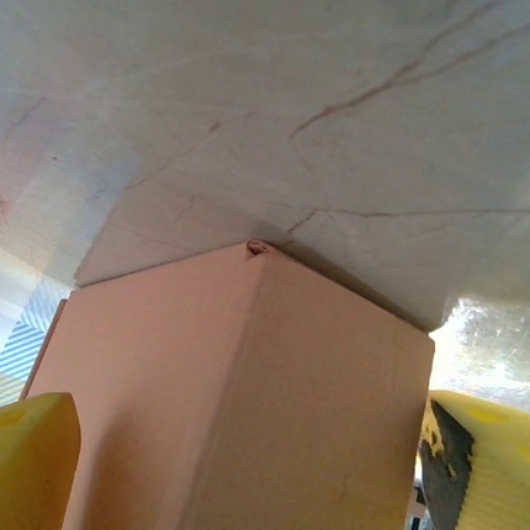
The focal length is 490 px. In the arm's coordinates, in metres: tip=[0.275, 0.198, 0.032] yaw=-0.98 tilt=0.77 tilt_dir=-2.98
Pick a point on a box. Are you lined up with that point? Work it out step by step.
Box: at (242, 382)
Where the gripper would land if lowered vertically: (282, 313)
Error right in the image ~ -0.001 m
Error up in the image ~ 0.032 m (as if seen from straight overhead; perspective puts the point's pixel below the landing spot)
Image right, in the arm's axes = (cos(yaw), sin(yaw)) = (cos(-0.98), sin(-0.98)) = (0.557, -0.830)
Image up, in the arm's axes = (-sin(yaw), cos(yaw)) = (0.830, 0.557)
Move = error right * image right + error up * image up = -0.001 * (0.557, -0.830) + 0.032 * (0.830, 0.557) = (0.026, 0.019) m
Goal = tip + move = (0.275, 0.198) + (0.026, 0.019) = (0.301, 0.217) m
Distance to move = sqrt(0.026**2 + 0.019**2) = 0.032 m
Lined up (within 0.02 m)? 0.032 >= 0.02, so no
